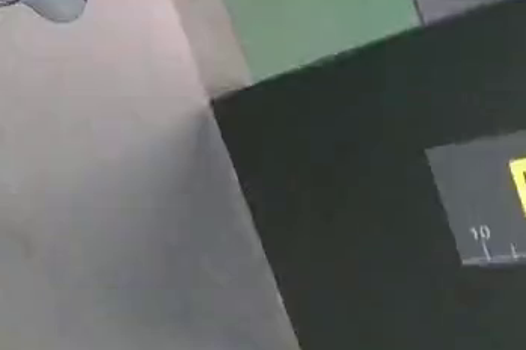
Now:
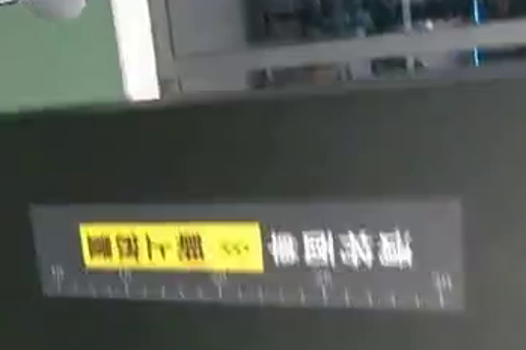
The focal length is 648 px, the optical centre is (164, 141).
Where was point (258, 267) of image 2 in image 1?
out of view
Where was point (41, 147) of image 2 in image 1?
[432, 67]
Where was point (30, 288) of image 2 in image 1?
[445, 260]
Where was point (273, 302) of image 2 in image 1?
out of view
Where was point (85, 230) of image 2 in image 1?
[520, 168]
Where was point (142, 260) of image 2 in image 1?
out of view
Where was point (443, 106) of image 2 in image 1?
out of view
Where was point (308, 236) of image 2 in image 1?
out of view
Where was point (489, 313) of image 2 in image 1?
out of view
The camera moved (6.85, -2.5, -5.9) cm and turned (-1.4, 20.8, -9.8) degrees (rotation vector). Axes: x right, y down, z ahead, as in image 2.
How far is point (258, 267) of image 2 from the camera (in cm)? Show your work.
Same point in image 1: out of view, so can't triangulate
Estimated depth ≈ 27.0 cm
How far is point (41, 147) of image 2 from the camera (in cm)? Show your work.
Same point in image 1: (432, 67)
Lens distortion: small
With the camera's turn undone = (432, 67) rotated by (1.4, -20.8, 9.8) degrees = (193, 81)
Parallax in x = 193 - 41 = 152 px
Pixels from centre = 193 - 164 = 29 px
Depth = (focal length × move right - pixels from centre × move ahead) / parallax = (648 × 6.85 - 29 × (-5.9)) / 152 = (4438.8 - (-171.1)) / 152 = 4609.9 / 152 = 30.3 cm
